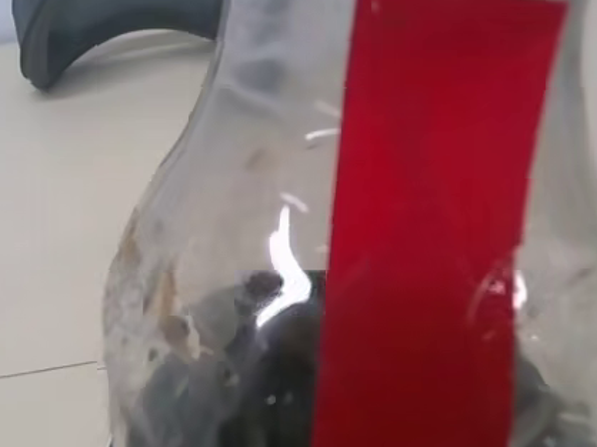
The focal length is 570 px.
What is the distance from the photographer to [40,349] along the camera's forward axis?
0.203 m

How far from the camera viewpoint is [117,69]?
422 mm

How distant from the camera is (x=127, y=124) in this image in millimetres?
350

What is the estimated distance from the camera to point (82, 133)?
34.6 centimetres

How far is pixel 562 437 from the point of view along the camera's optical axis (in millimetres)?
133

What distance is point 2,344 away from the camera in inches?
8.11

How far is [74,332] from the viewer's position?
0.210 metres

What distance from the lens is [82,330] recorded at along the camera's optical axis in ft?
0.689

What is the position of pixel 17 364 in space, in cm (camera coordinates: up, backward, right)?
(-5.1, -19.8, -10.1)

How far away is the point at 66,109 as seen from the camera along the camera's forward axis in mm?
375
